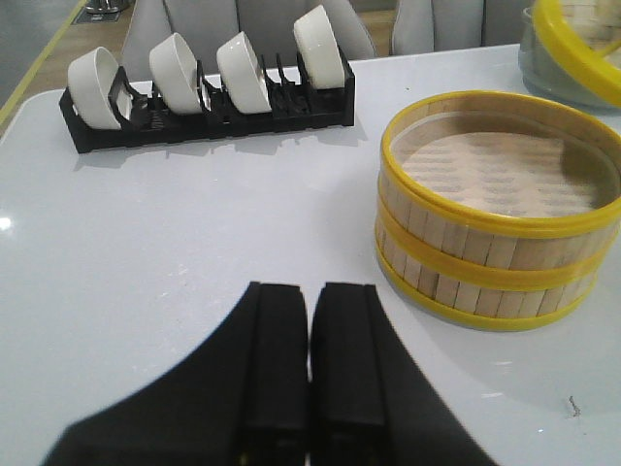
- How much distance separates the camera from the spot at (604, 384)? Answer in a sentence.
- The spot at (604, 384) is at a depth of 0.391 m.
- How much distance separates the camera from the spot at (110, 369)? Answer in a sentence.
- The spot at (110, 369) is at a depth of 0.419 m.
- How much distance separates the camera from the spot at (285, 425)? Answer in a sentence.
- The spot at (285, 425) is at a depth of 0.072 m.
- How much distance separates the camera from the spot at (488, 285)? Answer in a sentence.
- The spot at (488, 285) is at a depth of 0.400 m.
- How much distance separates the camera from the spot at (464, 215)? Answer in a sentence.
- The spot at (464, 215) is at a depth of 0.368 m.
